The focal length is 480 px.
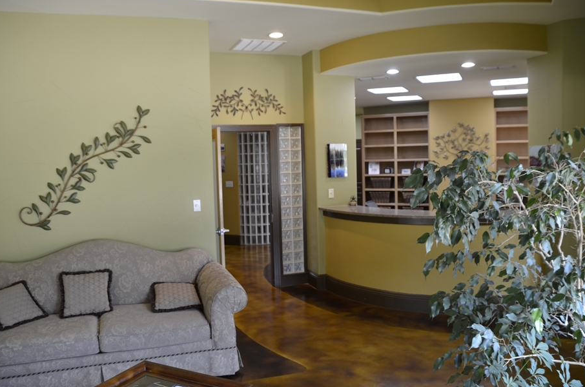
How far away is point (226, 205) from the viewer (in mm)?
9790

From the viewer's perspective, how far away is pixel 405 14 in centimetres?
457

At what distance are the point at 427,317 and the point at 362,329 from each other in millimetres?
788

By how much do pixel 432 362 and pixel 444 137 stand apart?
621 centimetres

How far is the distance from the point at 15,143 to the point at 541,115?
203 inches

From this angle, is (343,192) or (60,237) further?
(343,192)

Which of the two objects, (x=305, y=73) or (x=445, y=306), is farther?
(x=305, y=73)

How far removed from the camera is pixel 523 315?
1.63 m

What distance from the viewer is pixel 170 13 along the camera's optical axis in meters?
4.32

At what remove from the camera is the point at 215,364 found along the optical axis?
3576mm

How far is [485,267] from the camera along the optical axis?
15.8 feet

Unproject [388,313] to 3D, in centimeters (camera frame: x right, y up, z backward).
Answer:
(102, -128, -508)

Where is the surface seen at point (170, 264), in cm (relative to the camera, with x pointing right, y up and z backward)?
(-109, -63, -427)

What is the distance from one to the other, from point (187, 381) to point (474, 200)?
187 centimetres

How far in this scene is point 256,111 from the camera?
6.05 meters

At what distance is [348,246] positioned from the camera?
5682 millimetres

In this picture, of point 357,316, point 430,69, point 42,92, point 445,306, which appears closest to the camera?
point 445,306

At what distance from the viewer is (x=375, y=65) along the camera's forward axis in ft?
18.5

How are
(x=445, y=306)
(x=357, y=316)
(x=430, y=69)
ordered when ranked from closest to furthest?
(x=445, y=306) < (x=357, y=316) < (x=430, y=69)

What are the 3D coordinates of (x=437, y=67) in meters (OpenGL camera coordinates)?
(1.80, 1.56, -5.91)

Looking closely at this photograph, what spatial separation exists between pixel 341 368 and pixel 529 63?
394cm

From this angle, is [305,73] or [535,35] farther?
[305,73]

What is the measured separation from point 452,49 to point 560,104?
1220mm
